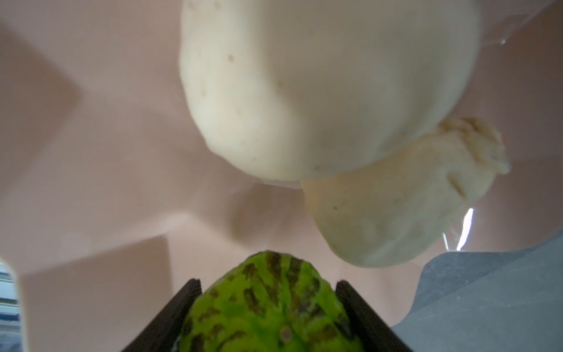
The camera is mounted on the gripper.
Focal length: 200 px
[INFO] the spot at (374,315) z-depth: 6.8 centimetres
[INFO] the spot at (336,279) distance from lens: 18.2 centimetres
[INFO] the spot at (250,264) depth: 7.0 centimetres
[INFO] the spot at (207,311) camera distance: 6.3 centimetres
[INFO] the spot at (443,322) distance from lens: 43.3 centimetres
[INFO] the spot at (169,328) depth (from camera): 6.5 centimetres
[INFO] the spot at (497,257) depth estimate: 33.2 centimetres
